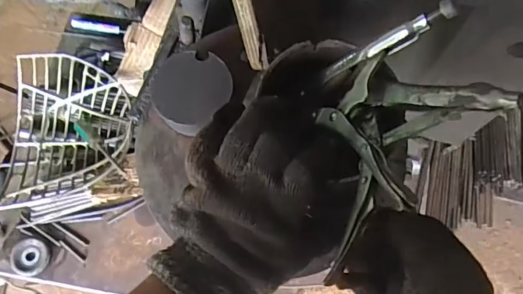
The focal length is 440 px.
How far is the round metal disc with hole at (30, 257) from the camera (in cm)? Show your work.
Edge pixels: (9, 257), (50, 257)
Actual size ≈ 6.6 cm
Size in pixels = 50 - 9 = 41 px
Distance = focal length · actual size / size in pixels = 440 · 6.6 / 41 = 70.8 cm
